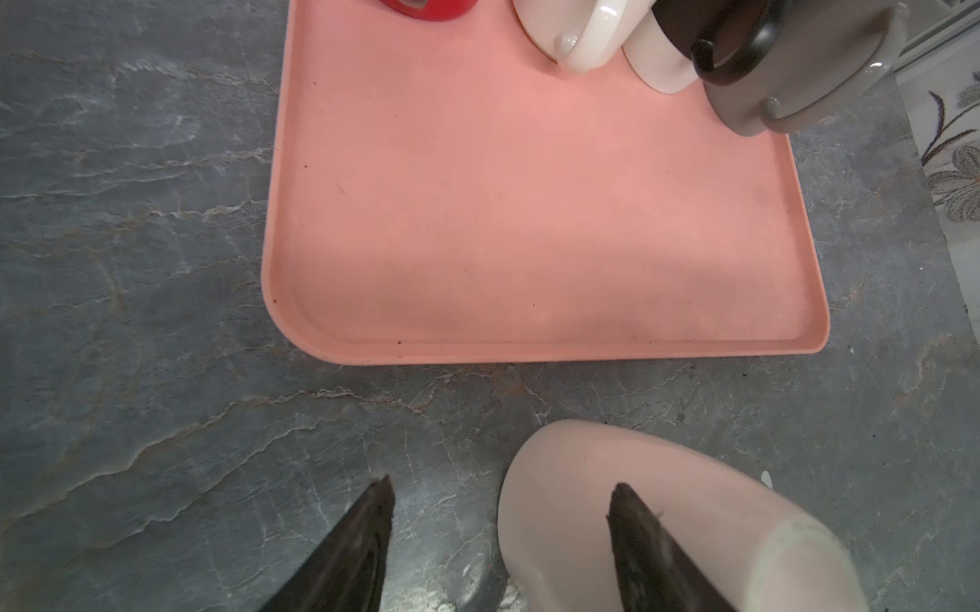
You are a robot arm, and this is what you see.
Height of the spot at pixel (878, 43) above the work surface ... 9.7 cm
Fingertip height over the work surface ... 6.9 cm
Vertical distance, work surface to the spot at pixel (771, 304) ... 0.0 cm
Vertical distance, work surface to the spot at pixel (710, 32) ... 5.4 cm
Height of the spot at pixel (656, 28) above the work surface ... 3.2 cm
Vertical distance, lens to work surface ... 16.4 cm
